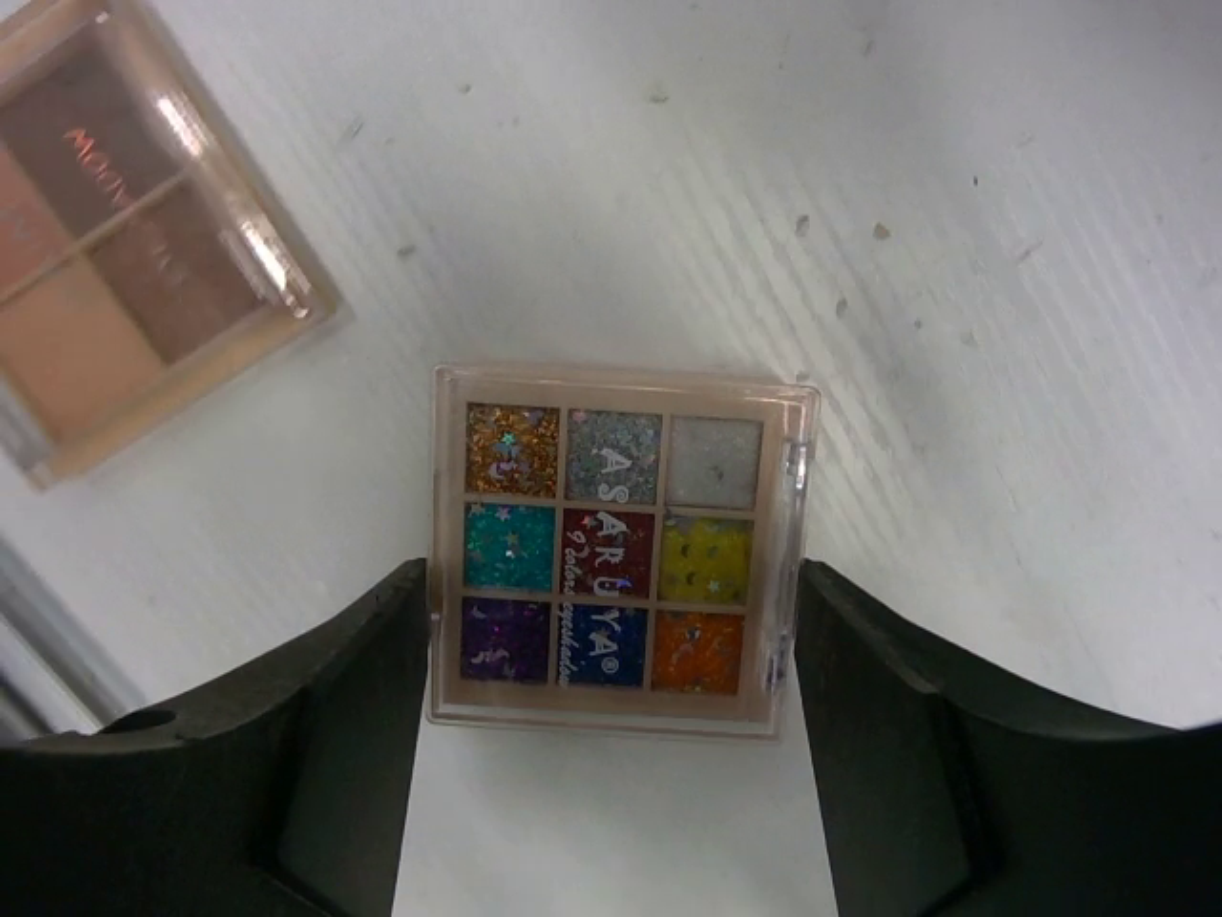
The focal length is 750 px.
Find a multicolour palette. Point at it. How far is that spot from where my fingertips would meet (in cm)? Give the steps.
Where the fingertips would meet: pixel (610, 581), depth ~ 14.9 cm
Multicolour palette: pixel (617, 526), depth ~ 13.9 cm
Ahead = object depth - fingertip depth = 13.9 - 14.9 = -1.0 cm
Right of the fingertips ~ 0.2 cm
Down from the fingertips ~ -1.2 cm
Distance = sqrt(ahead**2 + right**2 + down**2) = sqrt((-1.0)**2 + 0.2**2 + (-1.2)**2) = 1.6 cm
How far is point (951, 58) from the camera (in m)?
0.138
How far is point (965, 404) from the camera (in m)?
0.152
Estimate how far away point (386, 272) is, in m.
0.145
